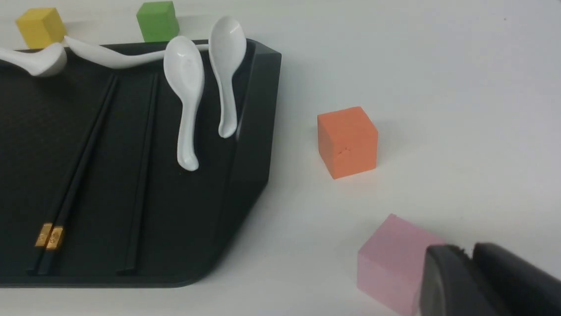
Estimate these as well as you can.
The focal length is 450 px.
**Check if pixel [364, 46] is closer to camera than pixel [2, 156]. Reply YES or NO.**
NO

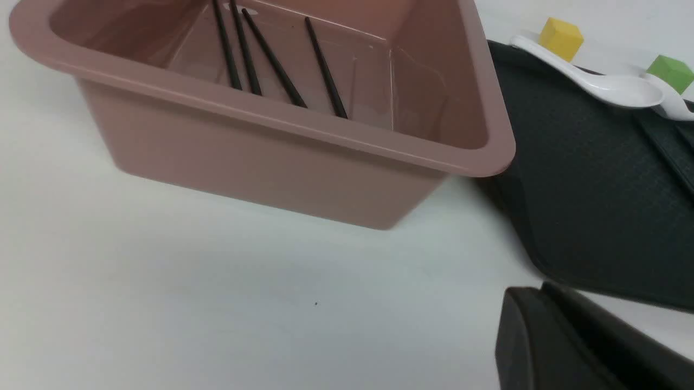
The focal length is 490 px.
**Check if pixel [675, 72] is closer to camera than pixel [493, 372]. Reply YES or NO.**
NO

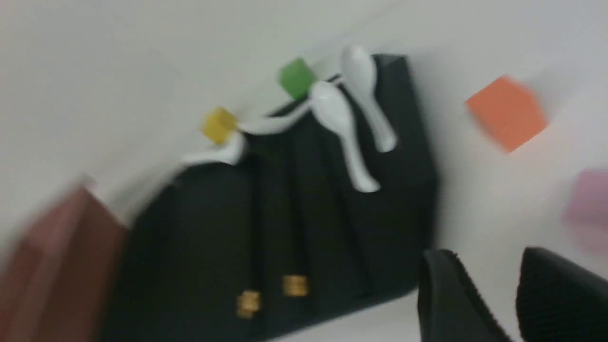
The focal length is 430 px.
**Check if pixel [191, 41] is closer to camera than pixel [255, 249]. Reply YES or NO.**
NO

